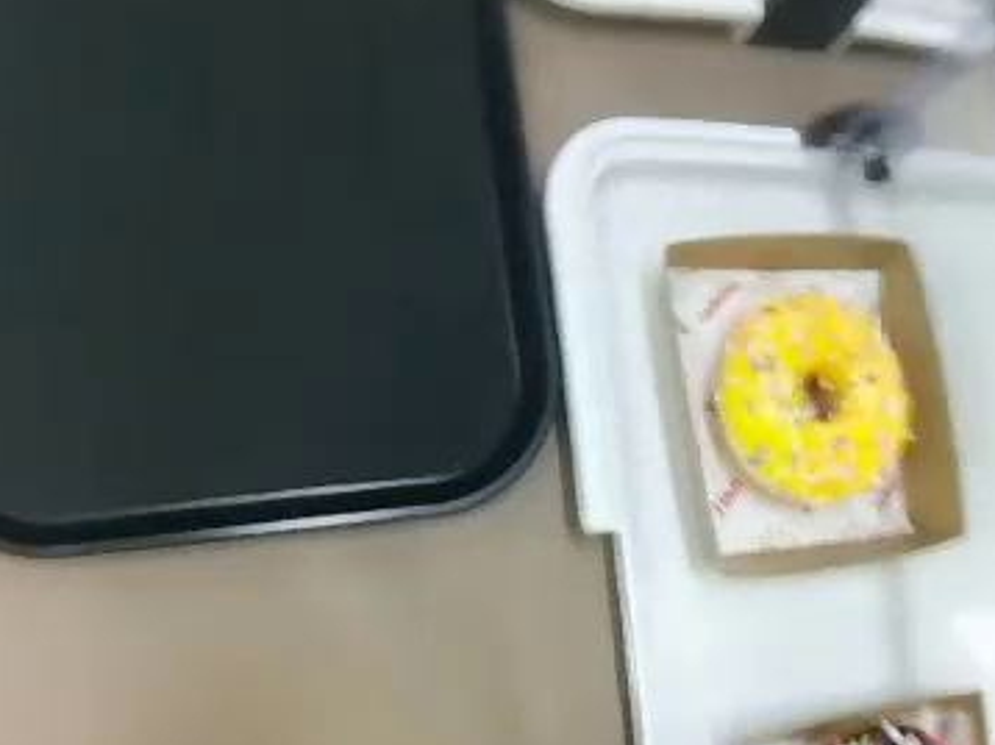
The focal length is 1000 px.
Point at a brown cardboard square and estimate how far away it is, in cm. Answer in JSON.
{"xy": [932, 465], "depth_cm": 44.5}
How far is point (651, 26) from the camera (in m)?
0.463
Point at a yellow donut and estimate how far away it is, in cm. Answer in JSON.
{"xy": [812, 398], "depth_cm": 43.1}
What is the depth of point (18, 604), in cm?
34.9
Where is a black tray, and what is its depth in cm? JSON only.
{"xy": [232, 273], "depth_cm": 39.1}
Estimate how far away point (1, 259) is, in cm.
36.4
